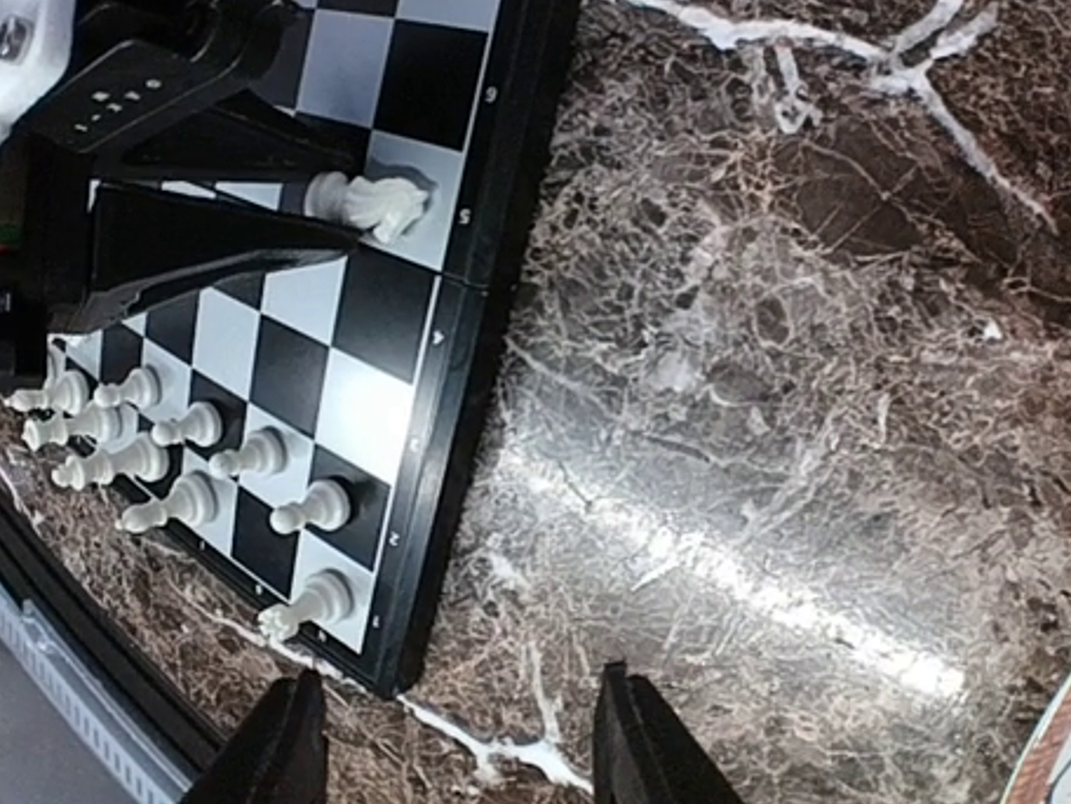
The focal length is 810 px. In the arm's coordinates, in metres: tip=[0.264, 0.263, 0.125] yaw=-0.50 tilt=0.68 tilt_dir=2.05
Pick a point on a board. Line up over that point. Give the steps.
Board: pixel (362, 356)
Going straight down, the gripper lands at: (722, 481)
Offset right in the picture ~ -0.100 m
Offset up in the picture ~ 0.026 m
Picture right, in the arm's axes = (cos(yaw), sin(yaw)) = (cos(-0.50), sin(-0.50)) = (0.878, -0.479)
Picture up, in the arm's axes = (-sin(yaw), cos(yaw)) = (0.479, 0.878)
Move = offset right * picture right + offset up * picture up = -0.100 * (0.878, -0.479) + 0.026 * (0.479, 0.878) = (-0.075, 0.071) m
Goal = tip + move = (0.264, 0.263) + (-0.075, 0.071) = (0.189, 0.334) m
Distance to move = sqrt((-0.075)**2 + 0.071**2) = 0.103 m
Lined up to begin with (within 0.02 m)? 0.103 >= 0.02, so no
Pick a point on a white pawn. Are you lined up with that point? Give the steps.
White pawn: pixel (325, 508)
Going straight down, the gripper lands at: (722, 481)
Offset right in the picture ~ -0.111 m
Offset up in the picture ~ -0.021 m
Picture right, in the arm's axes = (cos(yaw), sin(yaw)) = (cos(-0.50), sin(-0.50)) = (0.878, -0.479)
Picture up, in the arm's axes = (-sin(yaw), cos(yaw)) = (0.479, 0.878)
Move = offset right * picture right + offset up * picture up = -0.111 * (0.878, -0.479) + (-0.021) * (0.479, 0.878) = (-0.108, 0.035) m
Goal = tip + move = (0.264, 0.263) + (-0.108, 0.035) = (0.156, 0.298) m
Distance to move = sqrt((-0.108)**2 + 0.035**2) = 0.114 m
Lined up (within 0.02 m)? 0.114 >= 0.02, so no
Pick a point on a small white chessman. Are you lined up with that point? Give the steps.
Small white chessman: pixel (325, 598)
Going straight down, the gripper lands at: (722, 481)
Offset right in the picture ~ -0.113 m
Offset up in the picture ~ -0.052 m
Picture right, in the arm's axes = (cos(yaw), sin(yaw)) = (cos(-0.50), sin(-0.50)) = (0.878, -0.479)
Picture up, in the arm's axes = (-sin(yaw), cos(yaw)) = (0.479, 0.878)
Move = offset right * picture right + offset up * picture up = -0.113 * (0.878, -0.479) + (-0.052) * (0.479, 0.878) = (-0.124, 0.008) m
Goal = tip + move = (0.264, 0.263) + (-0.124, 0.008) = (0.140, 0.271) m
Distance to move = sqrt((-0.124)**2 + 0.008**2) = 0.124 m
Lined up (within 0.02 m)? 0.124 >= 0.02, so no
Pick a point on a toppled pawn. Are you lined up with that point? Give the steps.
Toppled pawn: pixel (261, 450)
Going straight down, the gripper lands at: (722, 481)
Offset right in the picture ~ -0.139 m
Offset up in the picture ~ -0.008 m (measured in the arm's xy plane; from this camera angle, the point appears above the landing spot)
Picture right, in the arm's axes = (cos(yaw), sin(yaw)) = (cos(-0.50), sin(-0.50)) = (0.878, -0.479)
Picture up, in the arm's axes = (-sin(yaw), cos(yaw)) = (0.479, 0.878)
Move = offset right * picture right + offset up * picture up = -0.139 * (0.878, -0.479) + (-0.008) * (0.479, 0.878) = (-0.126, 0.060) m
Goal = tip + move = (0.264, 0.263) + (-0.126, 0.060) = (0.138, 0.323) m
Distance to move = sqrt((-0.126)**2 + 0.060**2) = 0.140 m
Lined up (within 0.02 m)? 0.140 >= 0.02, so no
